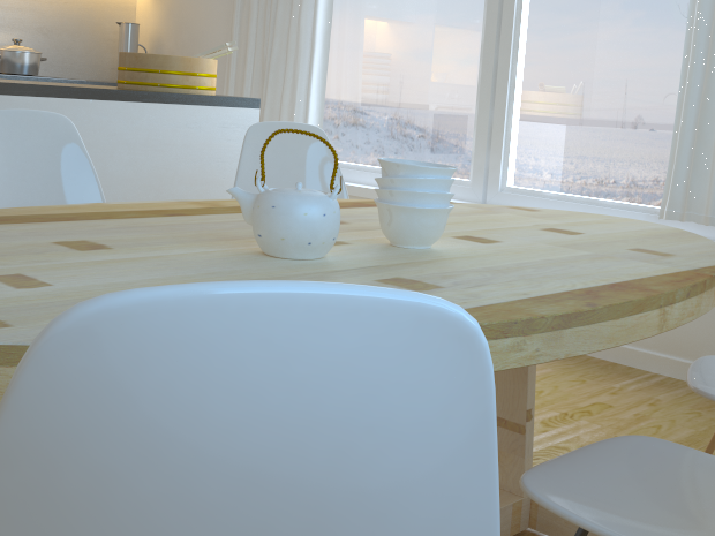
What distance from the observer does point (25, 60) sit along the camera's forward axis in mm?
5469

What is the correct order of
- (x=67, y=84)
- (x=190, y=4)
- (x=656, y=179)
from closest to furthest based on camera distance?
(x=67, y=84), (x=656, y=179), (x=190, y=4)

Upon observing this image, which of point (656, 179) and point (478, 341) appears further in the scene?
point (656, 179)

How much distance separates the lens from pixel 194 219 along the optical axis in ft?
6.76

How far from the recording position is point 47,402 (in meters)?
0.56

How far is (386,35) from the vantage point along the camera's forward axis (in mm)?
4965

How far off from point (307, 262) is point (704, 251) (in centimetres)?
95

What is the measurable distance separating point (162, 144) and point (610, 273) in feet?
7.42

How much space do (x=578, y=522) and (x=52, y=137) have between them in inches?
68.7

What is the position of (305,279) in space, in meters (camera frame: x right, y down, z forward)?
(-0.08, 0.02, 1.52)

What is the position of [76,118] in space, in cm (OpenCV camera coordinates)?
(-93, -50, 340)

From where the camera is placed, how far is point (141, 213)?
2.09m

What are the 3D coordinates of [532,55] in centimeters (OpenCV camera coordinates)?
(77, -93, 440)

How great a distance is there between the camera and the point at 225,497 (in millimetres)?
599

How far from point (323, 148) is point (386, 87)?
1.97m

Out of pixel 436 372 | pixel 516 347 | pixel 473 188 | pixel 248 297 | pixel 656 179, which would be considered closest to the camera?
pixel 248 297

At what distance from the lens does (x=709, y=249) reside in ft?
7.19

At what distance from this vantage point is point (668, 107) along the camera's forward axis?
13.1 feet

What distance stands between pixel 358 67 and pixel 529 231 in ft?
9.88

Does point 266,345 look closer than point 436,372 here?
Yes

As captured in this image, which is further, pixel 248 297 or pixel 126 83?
pixel 126 83

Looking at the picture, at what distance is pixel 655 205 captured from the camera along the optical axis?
160 inches

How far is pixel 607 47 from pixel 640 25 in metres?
0.17
